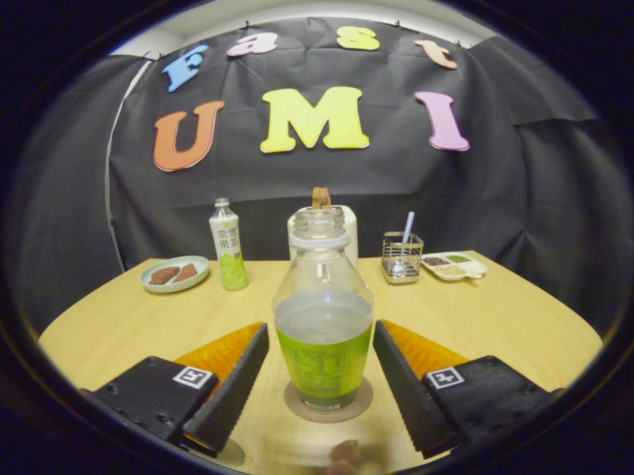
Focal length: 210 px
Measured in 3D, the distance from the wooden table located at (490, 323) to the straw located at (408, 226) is 31.2 centimetres.
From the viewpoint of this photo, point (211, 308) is 34.5 centimetres away.
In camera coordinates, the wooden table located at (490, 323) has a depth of 22.7 centimetres.
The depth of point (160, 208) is 60.5 centimetres.
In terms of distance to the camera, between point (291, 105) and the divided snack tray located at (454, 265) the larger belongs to point (291, 105).
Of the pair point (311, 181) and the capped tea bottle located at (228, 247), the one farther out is point (311, 181).
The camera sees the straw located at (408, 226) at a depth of 46.7 centimetres.
